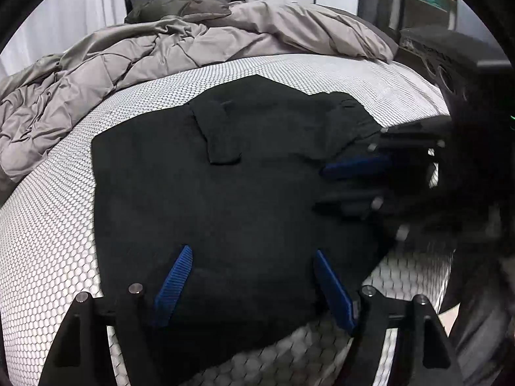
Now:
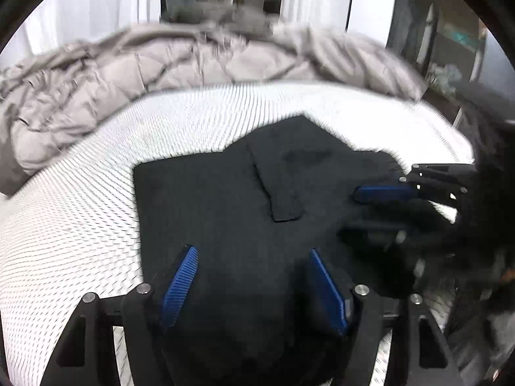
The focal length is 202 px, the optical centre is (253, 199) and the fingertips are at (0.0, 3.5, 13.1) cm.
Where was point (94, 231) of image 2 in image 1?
[66, 209]
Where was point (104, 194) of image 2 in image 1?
[75, 177]
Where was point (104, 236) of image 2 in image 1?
[74, 210]
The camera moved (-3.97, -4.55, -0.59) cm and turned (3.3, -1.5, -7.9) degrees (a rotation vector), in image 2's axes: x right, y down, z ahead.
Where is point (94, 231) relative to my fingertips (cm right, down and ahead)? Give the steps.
Match in image 1: (66, 209)
Lens distortion: too large to triangulate
Estimated depth ≈ 17.4 cm
Right of the camera ≈ -18.0 cm
Down from the camera ≈ 3.7 cm
From the fingertips = (right, down, depth) − fingertips = (-18.0, 3.7, 17.4) − (0.0, 3.5, 13.1) = (-18.0, 0.2, 4.3) cm
Between the fingers? no
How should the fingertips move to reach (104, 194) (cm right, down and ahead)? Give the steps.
Match in image 1: (75, 177)
Lens distortion: too large to triangulate
Estimated depth ≈ 21.2 cm
Right of the camera ≈ -19.5 cm
Down from the camera ≈ -0.7 cm
From the fingertips = (right, down, depth) − fingertips = (-19.5, -0.7, 21.2) − (0.0, 3.5, 13.1) = (-19.5, -4.2, 8.1) cm
Between the fingers? no
